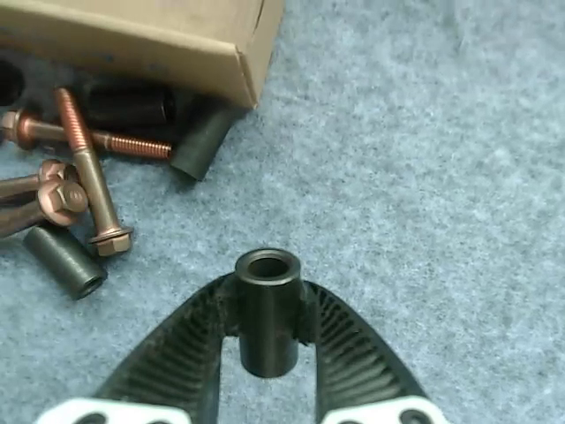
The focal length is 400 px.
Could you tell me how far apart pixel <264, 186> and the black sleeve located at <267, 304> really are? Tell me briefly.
8.5 centimeters
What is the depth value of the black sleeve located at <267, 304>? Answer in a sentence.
I'd say 11.1 centimeters.
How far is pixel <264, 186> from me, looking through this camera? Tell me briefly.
Estimated at 18.7 centimeters.
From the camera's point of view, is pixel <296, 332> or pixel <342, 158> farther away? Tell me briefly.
Pixel <342, 158>, I'd say.
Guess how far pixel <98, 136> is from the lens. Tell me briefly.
Estimated at 18.1 centimeters.
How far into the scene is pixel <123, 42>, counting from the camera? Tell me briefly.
Close to 14.8 centimeters.
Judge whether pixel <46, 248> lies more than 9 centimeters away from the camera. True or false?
True
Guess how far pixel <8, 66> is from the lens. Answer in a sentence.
Pixel <8, 66> sits about 18.5 centimeters away.
